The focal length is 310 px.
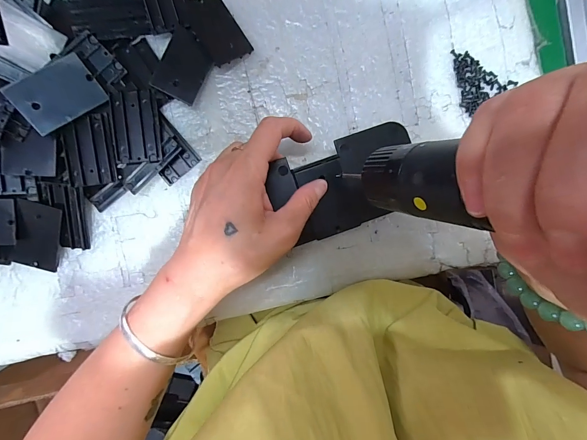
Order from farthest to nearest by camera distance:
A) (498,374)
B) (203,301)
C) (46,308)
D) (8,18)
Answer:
(46,308), (8,18), (203,301), (498,374)

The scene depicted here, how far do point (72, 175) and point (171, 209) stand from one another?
76 mm

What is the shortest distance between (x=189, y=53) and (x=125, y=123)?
0.253ft

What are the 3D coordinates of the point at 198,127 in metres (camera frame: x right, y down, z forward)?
(-0.082, -0.079, 0.263)

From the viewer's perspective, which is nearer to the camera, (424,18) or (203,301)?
(203,301)

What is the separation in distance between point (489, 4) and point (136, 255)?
37.7cm

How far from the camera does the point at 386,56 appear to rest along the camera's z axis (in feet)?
0.888

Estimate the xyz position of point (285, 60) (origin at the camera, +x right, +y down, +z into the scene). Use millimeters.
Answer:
(-7, -138, 266)

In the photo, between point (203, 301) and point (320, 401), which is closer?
point (320, 401)

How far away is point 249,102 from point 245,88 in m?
0.012

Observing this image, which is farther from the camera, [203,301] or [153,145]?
[153,145]

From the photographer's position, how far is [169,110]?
0.262 m

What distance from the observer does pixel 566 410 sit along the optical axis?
0.423ft

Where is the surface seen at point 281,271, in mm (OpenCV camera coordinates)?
(-11, 45, 270)

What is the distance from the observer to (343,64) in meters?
0.269

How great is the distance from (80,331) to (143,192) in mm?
131

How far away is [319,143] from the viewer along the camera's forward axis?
27.0 centimetres

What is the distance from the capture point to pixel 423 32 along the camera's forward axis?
0.270 m

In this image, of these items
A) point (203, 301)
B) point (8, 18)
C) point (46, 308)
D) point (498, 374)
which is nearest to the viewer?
point (498, 374)

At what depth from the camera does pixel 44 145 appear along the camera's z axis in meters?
0.234

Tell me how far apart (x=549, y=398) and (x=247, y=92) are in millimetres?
274

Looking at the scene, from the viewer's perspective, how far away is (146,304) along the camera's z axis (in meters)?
0.193

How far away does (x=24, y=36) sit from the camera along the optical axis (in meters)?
0.221
